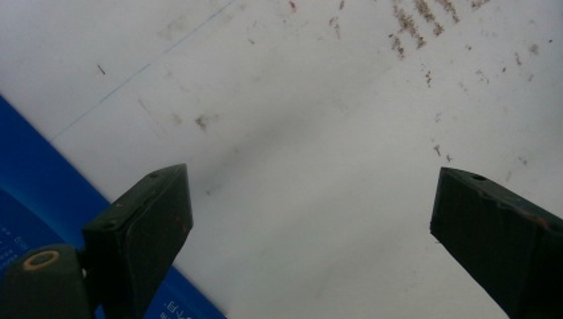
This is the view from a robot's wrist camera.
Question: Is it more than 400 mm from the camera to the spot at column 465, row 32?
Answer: no

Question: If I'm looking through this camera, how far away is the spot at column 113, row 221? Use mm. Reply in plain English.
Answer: Approximately 63 mm.

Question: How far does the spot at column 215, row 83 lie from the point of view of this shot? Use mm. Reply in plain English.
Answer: It's roughly 162 mm from the lens.

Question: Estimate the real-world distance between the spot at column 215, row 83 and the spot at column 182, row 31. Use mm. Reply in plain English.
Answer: Roughly 31 mm in a straight line.

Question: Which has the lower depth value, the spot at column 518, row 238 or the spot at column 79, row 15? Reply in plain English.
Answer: Pretty sure it's the spot at column 518, row 238.

